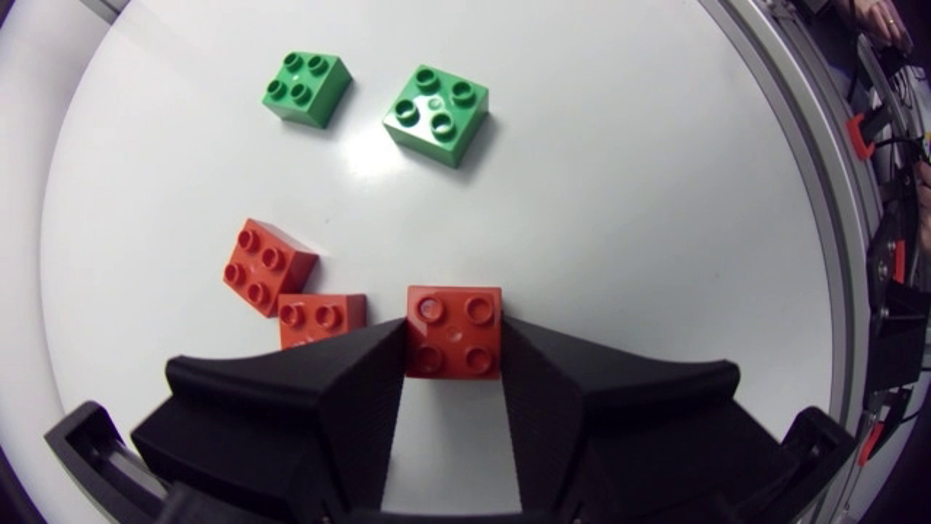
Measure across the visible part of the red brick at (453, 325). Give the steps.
Real span: about 3.1 cm
Endpoints: (452, 379), (454, 287)
Span in the image = sqrt((454 - 452)^2 + (379 - 287)^2) = 92 px
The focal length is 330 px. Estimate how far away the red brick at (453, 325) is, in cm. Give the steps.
Depth = focal length * real span / span in the image = 330 * 3.1 / 92 = 11.1 cm
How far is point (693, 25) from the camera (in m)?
0.13
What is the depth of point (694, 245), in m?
0.12
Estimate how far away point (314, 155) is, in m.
0.14
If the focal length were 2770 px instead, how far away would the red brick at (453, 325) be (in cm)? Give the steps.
Depth = focal length * real span / span in the image = 2770 * 3.1 / 92 = 93.3 cm
